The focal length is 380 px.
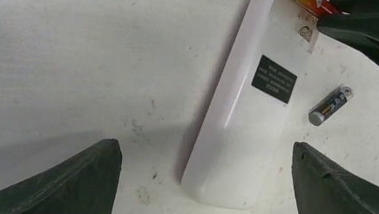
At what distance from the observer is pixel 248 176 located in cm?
20.9

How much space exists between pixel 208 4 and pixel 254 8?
0.024 m

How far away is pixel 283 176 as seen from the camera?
0.847 feet

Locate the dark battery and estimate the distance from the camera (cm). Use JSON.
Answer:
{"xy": [330, 105], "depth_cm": 25.9}

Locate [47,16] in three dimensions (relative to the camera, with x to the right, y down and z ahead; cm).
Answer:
(-5.3, -3.4, 14.6)

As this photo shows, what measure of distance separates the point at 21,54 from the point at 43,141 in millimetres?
36

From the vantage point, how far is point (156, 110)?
18.4 centimetres

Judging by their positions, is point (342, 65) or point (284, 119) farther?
point (342, 65)

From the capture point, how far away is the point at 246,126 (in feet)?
0.648

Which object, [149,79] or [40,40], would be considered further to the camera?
[149,79]

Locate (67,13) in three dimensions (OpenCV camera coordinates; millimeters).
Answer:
(-47, -36, 150)

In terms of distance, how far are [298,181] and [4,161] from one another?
11.1 centimetres

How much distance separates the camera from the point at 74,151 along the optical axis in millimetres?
165

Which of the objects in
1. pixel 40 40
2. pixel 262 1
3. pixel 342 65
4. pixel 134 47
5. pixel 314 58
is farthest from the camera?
pixel 342 65

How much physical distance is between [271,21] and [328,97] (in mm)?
104

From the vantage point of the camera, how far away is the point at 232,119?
0.190 m

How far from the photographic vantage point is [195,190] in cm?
19.3

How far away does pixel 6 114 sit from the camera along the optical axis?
146 millimetres
